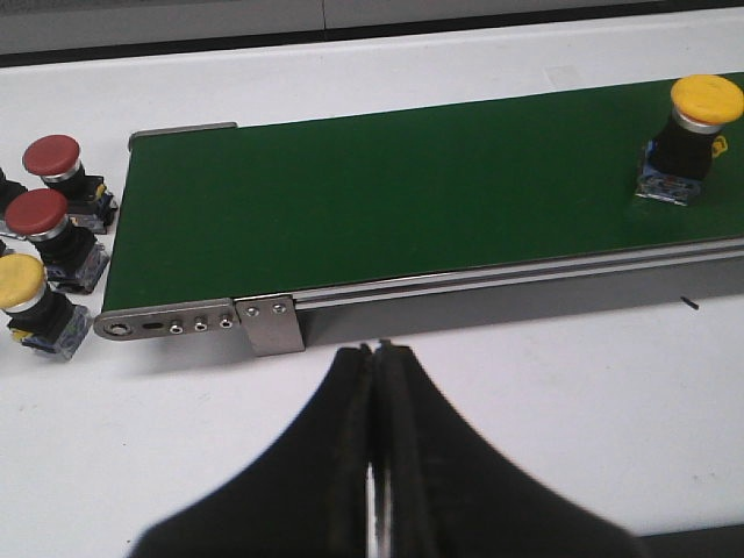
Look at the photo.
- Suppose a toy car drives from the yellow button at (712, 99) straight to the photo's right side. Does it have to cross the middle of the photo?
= no
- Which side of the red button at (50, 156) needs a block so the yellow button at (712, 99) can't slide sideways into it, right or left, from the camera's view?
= right
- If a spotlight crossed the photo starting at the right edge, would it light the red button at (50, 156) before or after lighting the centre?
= after
